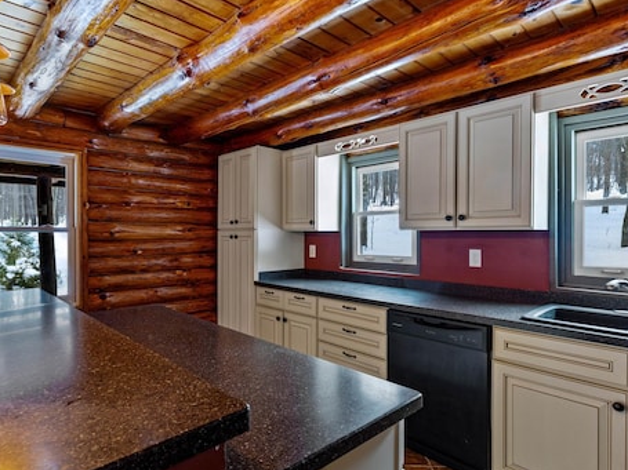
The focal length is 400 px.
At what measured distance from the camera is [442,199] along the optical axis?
2756 mm

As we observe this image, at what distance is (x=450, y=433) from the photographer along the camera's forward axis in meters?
2.35

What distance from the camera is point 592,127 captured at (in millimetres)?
2518

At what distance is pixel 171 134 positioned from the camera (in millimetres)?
3714

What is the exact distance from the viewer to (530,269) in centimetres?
266

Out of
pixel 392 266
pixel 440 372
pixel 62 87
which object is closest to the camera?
pixel 440 372

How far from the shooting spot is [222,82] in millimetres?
2769

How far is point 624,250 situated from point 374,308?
4.82 feet

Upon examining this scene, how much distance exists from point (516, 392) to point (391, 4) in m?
2.00

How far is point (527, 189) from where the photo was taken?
2408 millimetres

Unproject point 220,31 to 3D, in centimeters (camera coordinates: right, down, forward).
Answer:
(-48, -103, 200)

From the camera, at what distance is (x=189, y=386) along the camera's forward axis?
2.26 ft

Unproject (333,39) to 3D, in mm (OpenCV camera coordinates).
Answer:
(97, -1057, 2194)

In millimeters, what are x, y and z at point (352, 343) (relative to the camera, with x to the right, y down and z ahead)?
(260, 762, 2805)

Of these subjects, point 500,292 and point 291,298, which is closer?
point 500,292

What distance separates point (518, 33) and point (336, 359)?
2279 millimetres

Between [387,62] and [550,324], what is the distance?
155 cm

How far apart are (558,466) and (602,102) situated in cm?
196

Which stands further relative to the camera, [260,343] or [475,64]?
[475,64]

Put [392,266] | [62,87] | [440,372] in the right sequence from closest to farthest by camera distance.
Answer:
[440,372]
[62,87]
[392,266]

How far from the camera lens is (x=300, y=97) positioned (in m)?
2.62

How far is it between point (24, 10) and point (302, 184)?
2319 mm

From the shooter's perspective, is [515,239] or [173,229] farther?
[173,229]
